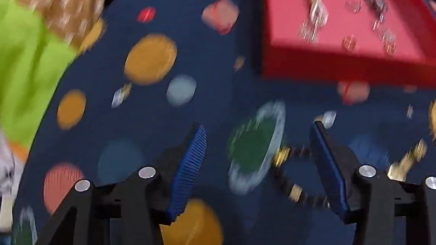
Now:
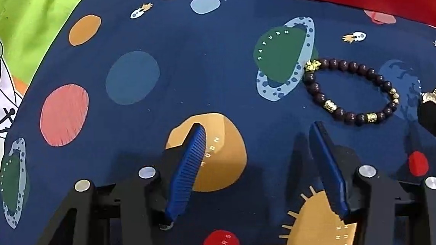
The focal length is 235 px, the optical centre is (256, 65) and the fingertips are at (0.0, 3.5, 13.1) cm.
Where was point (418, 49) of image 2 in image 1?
[389, 120]
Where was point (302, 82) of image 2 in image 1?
[271, 171]
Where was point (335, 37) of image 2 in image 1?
[306, 120]
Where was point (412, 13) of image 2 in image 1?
[387, 79]
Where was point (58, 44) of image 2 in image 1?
[48, 120]
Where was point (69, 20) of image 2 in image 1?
[56, 93]
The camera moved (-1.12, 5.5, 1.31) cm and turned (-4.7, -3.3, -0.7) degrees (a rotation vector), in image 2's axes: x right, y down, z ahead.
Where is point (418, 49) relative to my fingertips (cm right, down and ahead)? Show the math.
Match in image 1: (389, 120)
Lens distortion: too large to triangulate
Depth ≈ 18.4 cm
Right of the camera ≈ 15.4 cm
Down from the camera ≈ -1.5 cm
From the fingertips = (right, down, depth) - fingertips = (15.4, -1.5, 18.4) - (0.0, 3.5, 13.1) = (15.4, -5.0, 5.3) cm
Between the fingers? no
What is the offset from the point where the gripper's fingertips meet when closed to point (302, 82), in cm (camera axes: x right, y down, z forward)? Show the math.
Match in image 1: (271, 171)
Lens distortion: too large to triangulate
Depth ≈ 15.6 cm
Right of the camera = (x - centre x) × depth / focal length = (302 - 256) × 15.6 / 235 = 3.1 cm
Down from the camera = (y - centre y) × depth / focal length = (82 - 65) × 15.6 / 235 = 1.1 cm
From the fingertips = (right, down, depth) - fingertips = (3.1, 1.1, 15.6) - (0.0, 3.5, 13.1) = (3.1, -2.4, 2.5) cm
Between the fingers? no
